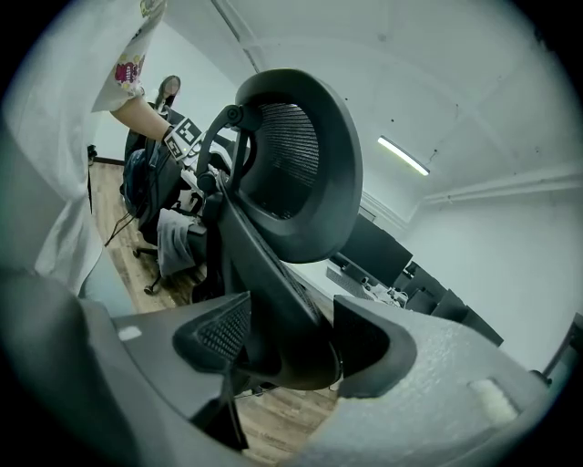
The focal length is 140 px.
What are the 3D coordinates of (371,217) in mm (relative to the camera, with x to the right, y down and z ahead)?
(2203, -352, 3526)

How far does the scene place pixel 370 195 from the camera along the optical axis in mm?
3006

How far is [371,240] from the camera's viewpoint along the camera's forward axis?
0.85m

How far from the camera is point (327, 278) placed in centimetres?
76.3

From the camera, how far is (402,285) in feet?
3.79

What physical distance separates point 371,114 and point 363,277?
307.8 cm

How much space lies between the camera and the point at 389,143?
1.87 metres

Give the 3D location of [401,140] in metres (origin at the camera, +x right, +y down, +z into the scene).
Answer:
(2.237, -1.830, 2.088)

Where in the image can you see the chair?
(292,156)

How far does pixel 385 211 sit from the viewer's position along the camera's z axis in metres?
3.05

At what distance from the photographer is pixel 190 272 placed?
3.301ft

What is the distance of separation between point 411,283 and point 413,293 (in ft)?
0.38

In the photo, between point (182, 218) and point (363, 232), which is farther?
point (363, 232)

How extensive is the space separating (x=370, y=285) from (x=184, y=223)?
4.499 feet

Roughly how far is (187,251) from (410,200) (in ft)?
13.56

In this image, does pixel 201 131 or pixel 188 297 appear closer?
pixel 201 131

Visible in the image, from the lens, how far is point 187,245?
2.056 feet

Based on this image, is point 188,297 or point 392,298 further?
point 392,298
